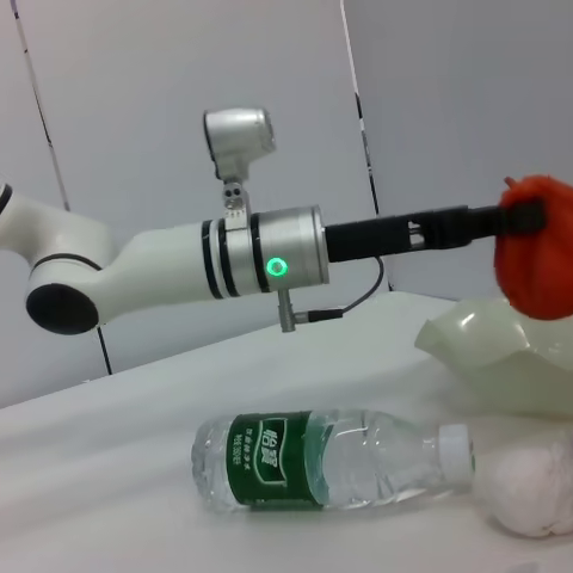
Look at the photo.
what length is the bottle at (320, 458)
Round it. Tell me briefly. About 17cm.
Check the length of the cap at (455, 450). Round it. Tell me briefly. It's 3cm long.
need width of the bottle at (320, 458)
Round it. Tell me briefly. 6cm
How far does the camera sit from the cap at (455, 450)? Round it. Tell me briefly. It's roughly 43cm from the lens.
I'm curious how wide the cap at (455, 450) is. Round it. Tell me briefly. Somewhere near 2cm.
